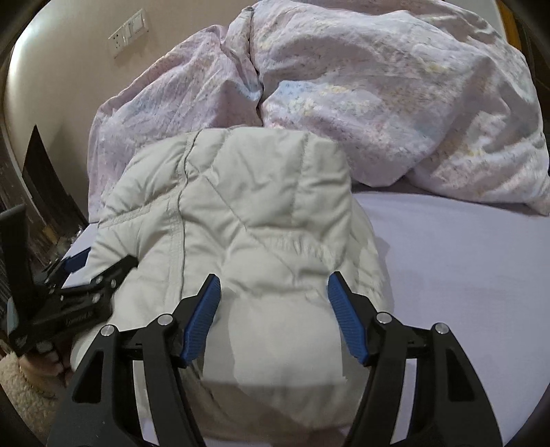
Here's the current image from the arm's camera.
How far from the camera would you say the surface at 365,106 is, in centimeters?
Approximately 22.3 centimeters.

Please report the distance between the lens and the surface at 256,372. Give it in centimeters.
Approximately 8.7 centimeters.

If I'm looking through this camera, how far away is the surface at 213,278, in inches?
Approximately 4.3 inches.

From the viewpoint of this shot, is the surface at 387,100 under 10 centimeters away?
No.

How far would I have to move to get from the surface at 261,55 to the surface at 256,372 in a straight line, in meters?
Approximately 0.371 meters.

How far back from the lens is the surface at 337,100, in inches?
Approximately 9.2 inches.

